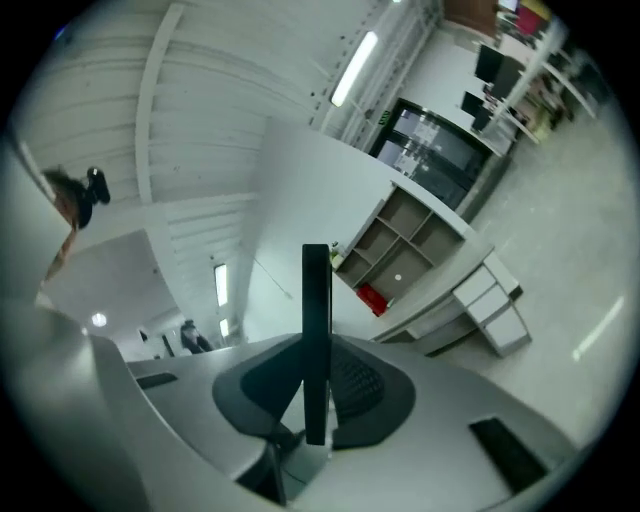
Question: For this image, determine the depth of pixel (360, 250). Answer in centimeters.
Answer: Depth: 118.3 cm.

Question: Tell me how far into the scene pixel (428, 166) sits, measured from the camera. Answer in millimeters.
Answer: About 2516 mm from the camera.

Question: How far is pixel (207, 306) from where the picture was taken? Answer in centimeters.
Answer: 264.9 cm or so.

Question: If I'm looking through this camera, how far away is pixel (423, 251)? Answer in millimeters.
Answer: It's about 973 mm away.

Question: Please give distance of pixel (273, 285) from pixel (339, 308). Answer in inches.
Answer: Estimated: 43.5 in.

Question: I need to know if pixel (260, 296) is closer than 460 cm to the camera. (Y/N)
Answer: Y

